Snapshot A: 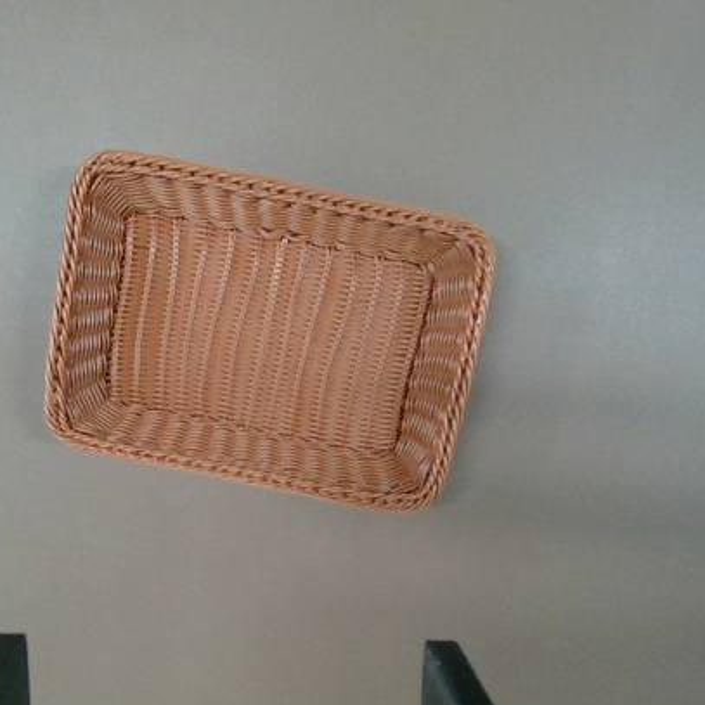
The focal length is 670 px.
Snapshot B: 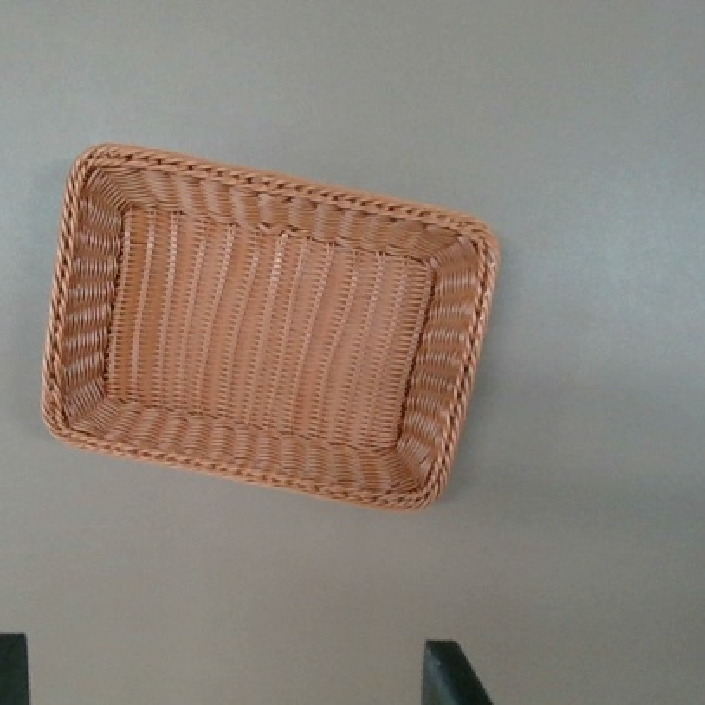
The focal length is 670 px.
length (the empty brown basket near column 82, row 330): 346 mm
